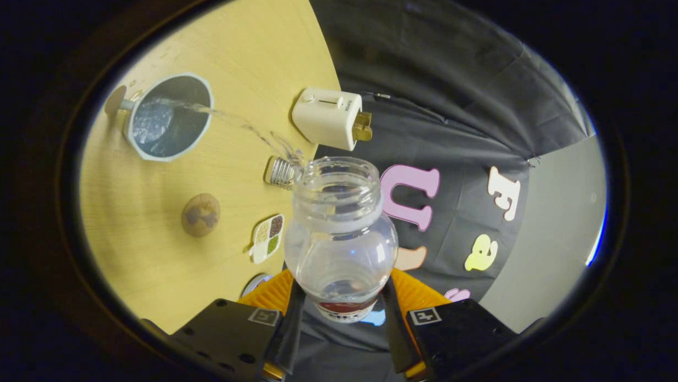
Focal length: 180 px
the surface at (344,115) distance from viewpoint - 39.5 cm.
d_depth(the surface at (450,202), the surface at (198,196)) - 58.8 cm.
the surface at (313,293) depth from viewpoint - 8.8 cm.
which farther the surface at (480,107) vs the surface at (325,85) - The surface at (480,107).
the surface at (433,206) distance to camera - 81.7 cm.
